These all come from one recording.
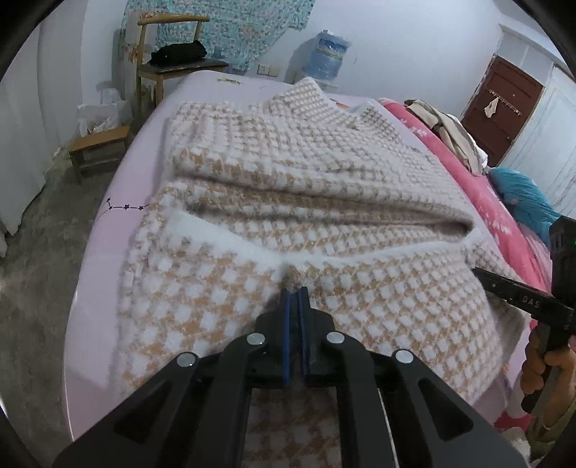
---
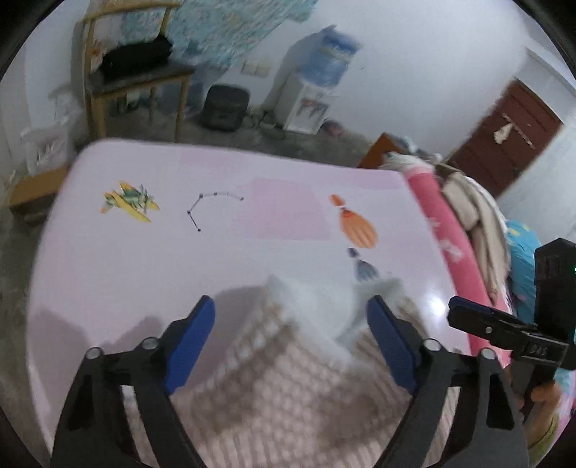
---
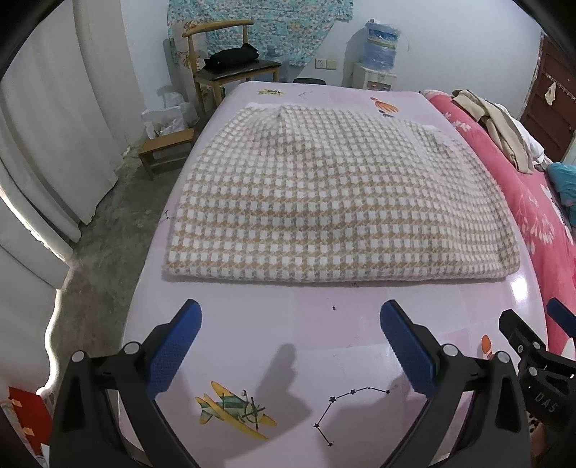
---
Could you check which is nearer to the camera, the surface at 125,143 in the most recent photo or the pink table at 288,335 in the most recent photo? I'd say the pink table at 288,335 in the most recent photo.
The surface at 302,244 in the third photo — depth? About 0.207 m.
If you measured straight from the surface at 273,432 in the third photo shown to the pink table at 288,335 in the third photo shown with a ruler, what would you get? They're about 0.084 m apart.
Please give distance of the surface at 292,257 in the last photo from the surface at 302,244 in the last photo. Roughly 0.016 m in a straight line.
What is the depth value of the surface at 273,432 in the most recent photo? Its depth is about 0.121 m.
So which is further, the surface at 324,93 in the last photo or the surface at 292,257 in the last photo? The surface at 324,93 in the last photo is the farther one.
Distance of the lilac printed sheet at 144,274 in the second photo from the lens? Roughly 0.167 m.
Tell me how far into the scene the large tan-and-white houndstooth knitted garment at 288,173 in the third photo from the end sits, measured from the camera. Its depth is about 0.159 m.
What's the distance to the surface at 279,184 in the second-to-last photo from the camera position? Close to 0.294 m.
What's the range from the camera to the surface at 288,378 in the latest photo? That's 0.146 m.
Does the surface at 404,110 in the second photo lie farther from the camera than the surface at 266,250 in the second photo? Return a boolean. true
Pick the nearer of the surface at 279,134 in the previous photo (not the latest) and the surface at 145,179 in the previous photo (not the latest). the surface at 145,179 in the previous photo (not the latest)
